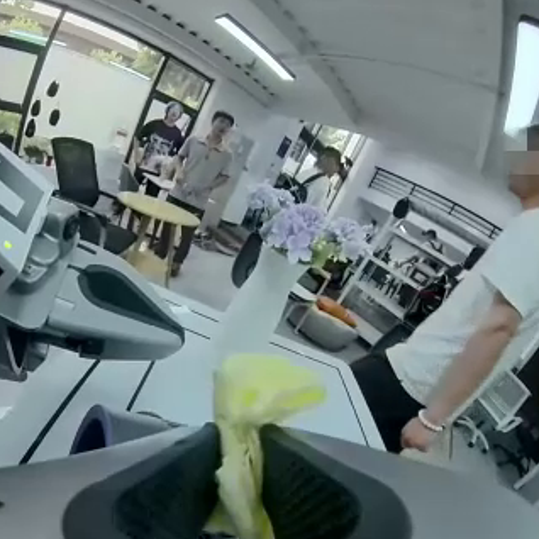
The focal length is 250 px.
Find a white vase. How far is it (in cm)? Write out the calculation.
Position in the image: (248, 324)
Edge pixels: (234, 297), (279, 320)
Apparent size = √((279 - 234)² + (320 - 297)²) = 51 px
Physical size ≈ 7.9 cm
Distance = focal length · physical size / apparent size = 250 · 7.9 / 51 = 38.7 cm
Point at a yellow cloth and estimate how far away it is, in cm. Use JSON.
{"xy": [256, 390], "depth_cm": 10.0}
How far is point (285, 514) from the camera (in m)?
0.082
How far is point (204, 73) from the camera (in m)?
3.290
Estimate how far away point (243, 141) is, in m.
3.988
